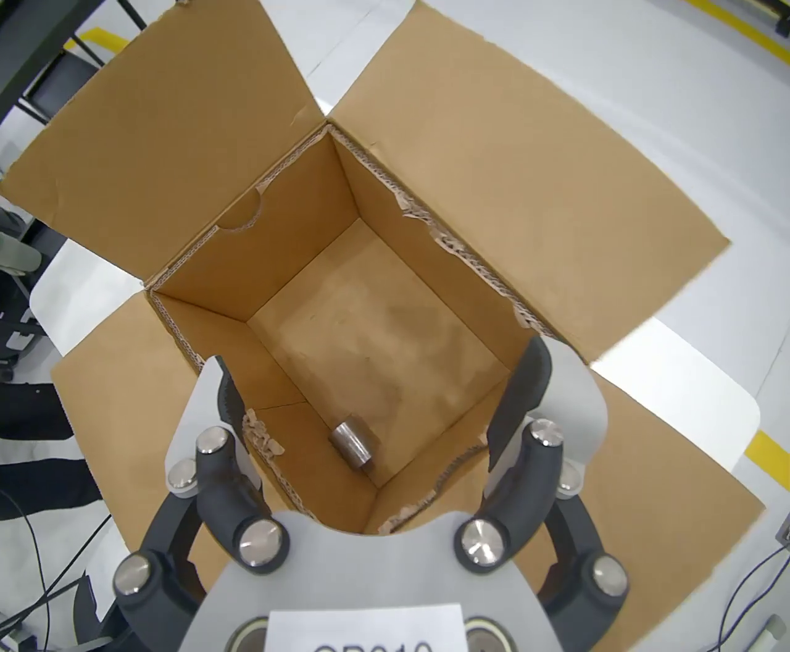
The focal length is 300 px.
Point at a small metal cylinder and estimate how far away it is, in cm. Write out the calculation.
Position in the image: (352, 438)
Opposite edges: (340, 423), (369, 459)
Size in pixels = sqrt((369 - 340)^2 + (459 - 423)^2) = 46 px
Actual size: about 5.0 cm
Depth = focal length * actual size / size in pixels = 300 * 5.0 / 46 = 32.6 cm
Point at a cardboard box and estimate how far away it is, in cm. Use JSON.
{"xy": [368, 261], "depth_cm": 41.0}
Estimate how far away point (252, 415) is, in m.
0.253
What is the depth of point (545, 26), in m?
1.128
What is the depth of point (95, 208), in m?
0.214
